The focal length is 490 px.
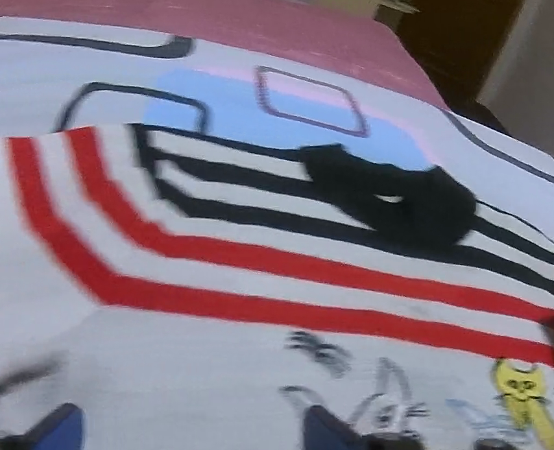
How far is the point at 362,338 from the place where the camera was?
239 millimetres

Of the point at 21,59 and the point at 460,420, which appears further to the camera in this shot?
the point at 21,59

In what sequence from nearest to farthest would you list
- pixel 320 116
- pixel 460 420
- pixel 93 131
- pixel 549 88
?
pixel 460 420 → pixel 93 131 → pixel 320 116 → pixel 549 88

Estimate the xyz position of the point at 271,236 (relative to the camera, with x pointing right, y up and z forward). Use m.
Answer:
(-0.003, -0.007, 0.275)

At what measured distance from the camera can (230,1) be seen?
158.8cm

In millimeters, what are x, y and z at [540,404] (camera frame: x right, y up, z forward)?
(165, -99, 247)

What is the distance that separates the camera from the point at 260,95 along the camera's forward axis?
430mm

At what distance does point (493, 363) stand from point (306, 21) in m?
1.62

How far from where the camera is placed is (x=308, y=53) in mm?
1340

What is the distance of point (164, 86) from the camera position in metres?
0.39

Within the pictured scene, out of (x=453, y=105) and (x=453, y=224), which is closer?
(x=453, y=224)

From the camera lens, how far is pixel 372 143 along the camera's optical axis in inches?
16.80

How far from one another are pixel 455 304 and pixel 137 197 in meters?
0.20

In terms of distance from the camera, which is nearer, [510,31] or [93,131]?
[93,131]

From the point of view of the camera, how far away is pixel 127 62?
409 millimetres

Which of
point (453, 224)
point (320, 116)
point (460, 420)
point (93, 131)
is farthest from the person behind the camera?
point (320, 116)

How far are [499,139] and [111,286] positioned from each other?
22.04 inches

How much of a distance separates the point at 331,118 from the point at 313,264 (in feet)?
0.70

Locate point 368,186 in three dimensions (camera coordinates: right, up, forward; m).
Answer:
(0.069, 0.030, 0.355)

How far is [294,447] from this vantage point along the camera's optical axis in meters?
0.18

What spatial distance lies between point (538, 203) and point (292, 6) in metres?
1.58

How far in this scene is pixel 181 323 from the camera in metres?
0.20

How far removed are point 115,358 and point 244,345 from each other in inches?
2.31
